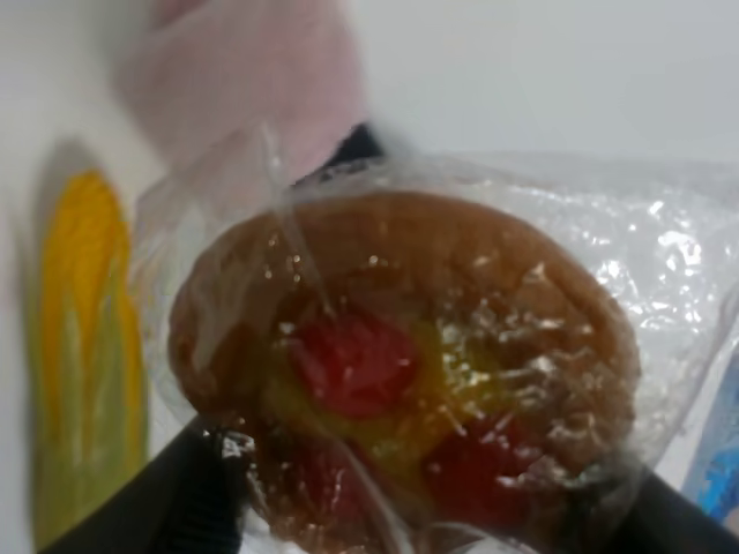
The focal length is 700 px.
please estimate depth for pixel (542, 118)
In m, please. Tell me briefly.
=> The camera sees pixel (542, 118) at a depth of 0.36 metres.
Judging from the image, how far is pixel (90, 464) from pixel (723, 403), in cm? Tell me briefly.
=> distance from pixel (90, 464) to pixel (723, 403) is roughly 34 centimetres
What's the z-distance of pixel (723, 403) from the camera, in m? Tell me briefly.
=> From the lens, pixel (723, 403) is about 0.42 metres away.
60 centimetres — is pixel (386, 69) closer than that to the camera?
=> yes
